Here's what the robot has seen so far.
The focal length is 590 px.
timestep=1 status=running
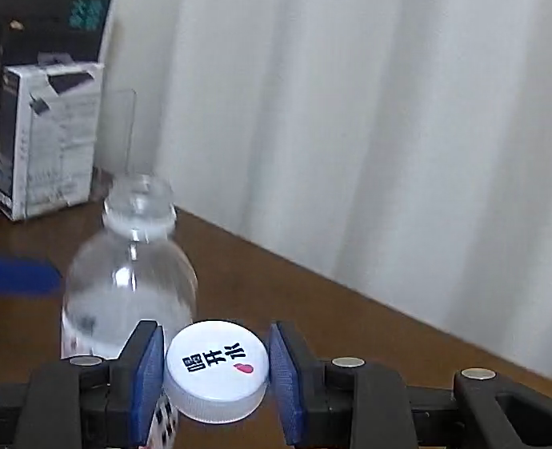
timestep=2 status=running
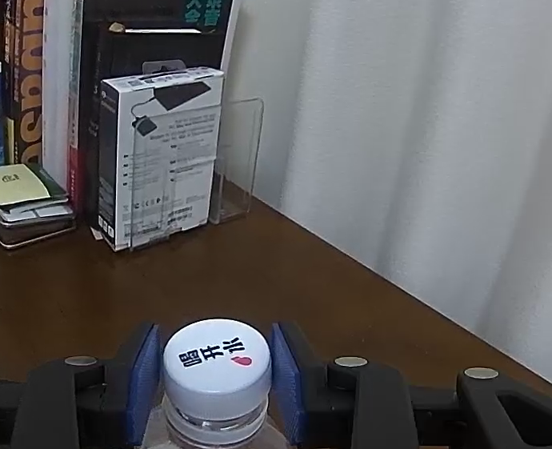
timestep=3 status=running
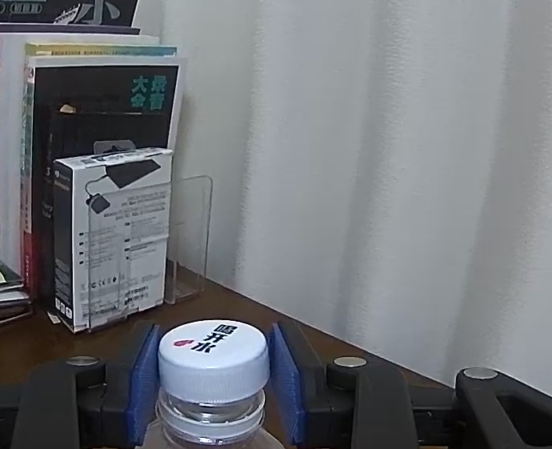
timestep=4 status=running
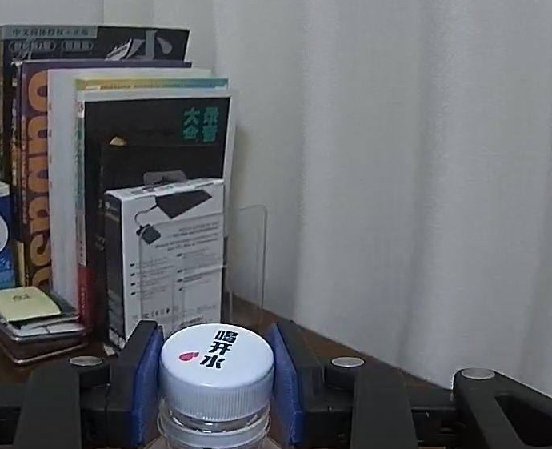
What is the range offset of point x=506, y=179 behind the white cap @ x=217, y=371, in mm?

Around 353 mm.

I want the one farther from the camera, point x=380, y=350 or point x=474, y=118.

Point x=380, y=350.

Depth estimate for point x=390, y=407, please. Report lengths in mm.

Around 85 mm.

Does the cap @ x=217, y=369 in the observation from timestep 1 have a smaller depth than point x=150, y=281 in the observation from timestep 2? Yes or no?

Yes.

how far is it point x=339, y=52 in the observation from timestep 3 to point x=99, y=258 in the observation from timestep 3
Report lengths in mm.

Around 282 mm.

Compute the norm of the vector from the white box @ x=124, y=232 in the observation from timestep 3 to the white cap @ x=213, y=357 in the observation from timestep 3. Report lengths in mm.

Around 384 mm.

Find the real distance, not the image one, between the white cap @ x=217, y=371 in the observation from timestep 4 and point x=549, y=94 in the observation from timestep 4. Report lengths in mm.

Around 419 mm.

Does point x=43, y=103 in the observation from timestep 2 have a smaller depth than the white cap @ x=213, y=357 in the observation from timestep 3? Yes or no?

No.

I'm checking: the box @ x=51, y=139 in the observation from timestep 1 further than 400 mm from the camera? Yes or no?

Yes.

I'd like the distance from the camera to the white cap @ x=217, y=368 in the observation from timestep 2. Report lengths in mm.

Around 132 mm.

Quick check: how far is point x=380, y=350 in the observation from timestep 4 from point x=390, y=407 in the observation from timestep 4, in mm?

Around 511 mm.

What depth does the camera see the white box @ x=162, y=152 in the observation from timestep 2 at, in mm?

Around 486 mm.

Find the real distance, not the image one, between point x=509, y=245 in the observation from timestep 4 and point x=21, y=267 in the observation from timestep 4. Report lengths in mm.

Around 466 mm.

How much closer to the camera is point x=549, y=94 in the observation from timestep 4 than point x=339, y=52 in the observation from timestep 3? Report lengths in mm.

90 mm.

